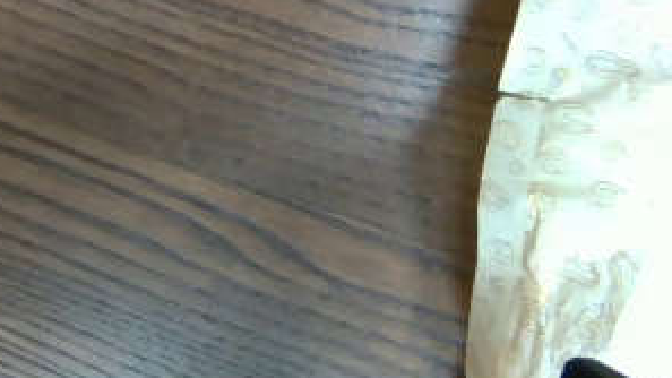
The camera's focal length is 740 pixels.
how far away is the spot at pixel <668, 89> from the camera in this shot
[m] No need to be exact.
0.14 meters.
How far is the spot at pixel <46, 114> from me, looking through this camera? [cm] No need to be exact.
The spot at pixel <46, 114> sits about 17 centimeters away.
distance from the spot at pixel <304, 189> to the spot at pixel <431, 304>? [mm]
Straight line: 40 millimeters.
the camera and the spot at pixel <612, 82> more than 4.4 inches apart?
yep
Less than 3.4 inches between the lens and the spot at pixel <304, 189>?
nope
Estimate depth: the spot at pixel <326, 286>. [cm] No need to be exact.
I'd say 18 centimeters.
